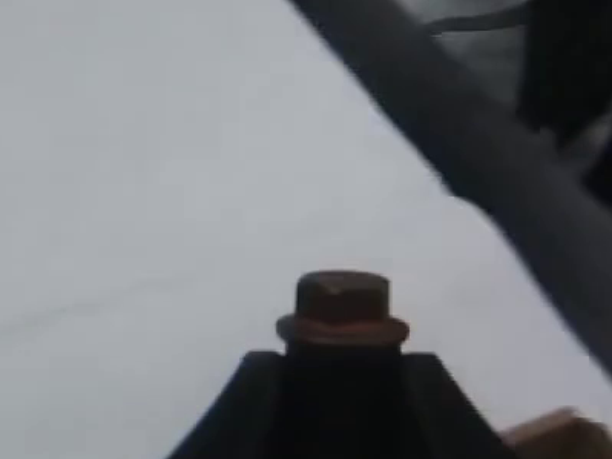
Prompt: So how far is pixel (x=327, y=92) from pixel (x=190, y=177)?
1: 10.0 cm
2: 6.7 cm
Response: 1

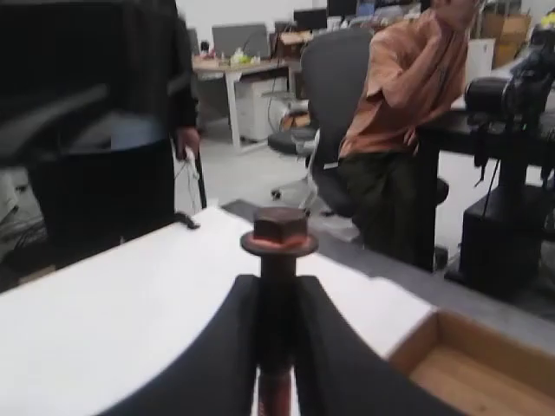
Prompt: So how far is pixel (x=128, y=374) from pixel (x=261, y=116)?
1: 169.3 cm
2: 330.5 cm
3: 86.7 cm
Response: 2

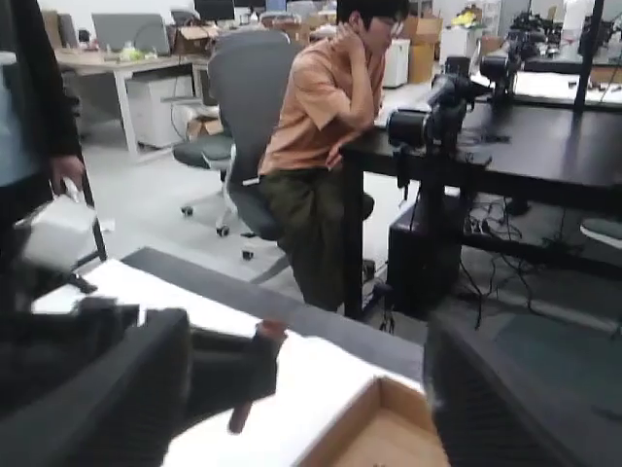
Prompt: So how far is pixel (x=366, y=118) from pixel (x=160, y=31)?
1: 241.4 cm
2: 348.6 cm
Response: 1

